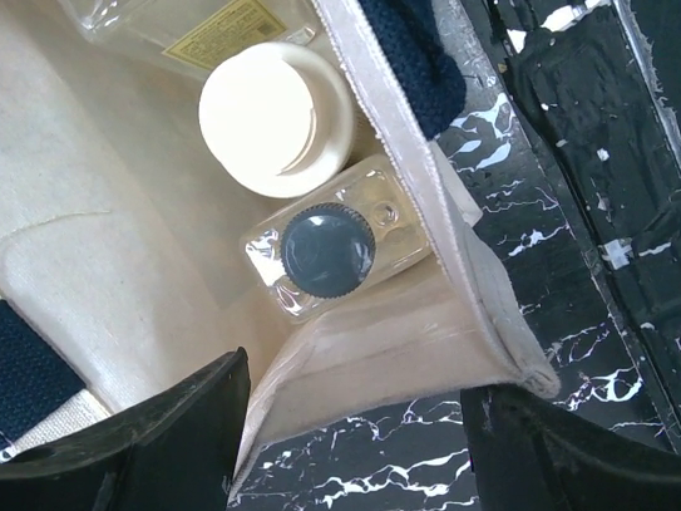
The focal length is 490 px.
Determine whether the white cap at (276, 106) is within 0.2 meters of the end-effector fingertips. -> yes
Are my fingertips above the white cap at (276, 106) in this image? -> no
